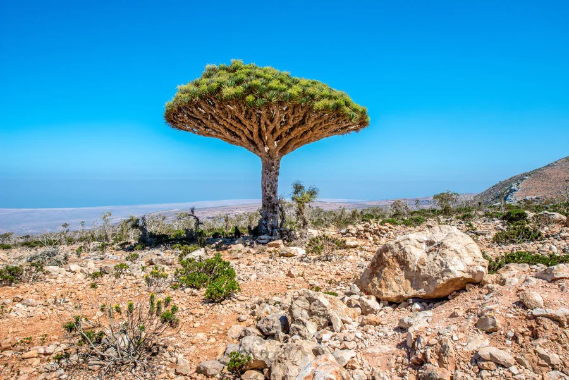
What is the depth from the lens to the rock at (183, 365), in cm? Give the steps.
Opposite edges: (181, 354), (181, 375)
Physical span across the view ~ 22.5 cm
Span in the image = 375 - 354 = 21 px
Focal length ~ 300 px
Distance = focal length * physical span / span in the image = 300 * 22.5 / 21 = 321.4 cm
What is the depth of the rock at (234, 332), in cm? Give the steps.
Opposite edges: (226, 333), (244, 333)
Physical span across the view ~ 23.5 cm
Span in the image = 244 - 226 = 18 px
Distance = focal length * physical span / span in the image = 300 * 23.5 / 18 = 391.7 cm
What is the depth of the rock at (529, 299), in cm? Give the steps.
Opposite edges: (519, 300), (543, 300)
Physical span across the view ~ 22.3 cm
Span in the image = 543 - 519 = 24 px
Distance = focal length * physical span / span in the image = 300 * 22.3 / 24 = 278.8 cm
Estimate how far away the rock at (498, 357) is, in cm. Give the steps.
Opposite edges: (478, 350), (514, 362)
Physical span across the view ~ 29.9 cm
Span in the image = sqrt((514 - 478)**2 + (362 - 350)**2) = 38 px
Distance = focal length * physical span / span in the image = 300 * 29.9 / 38 = 236.1 cm
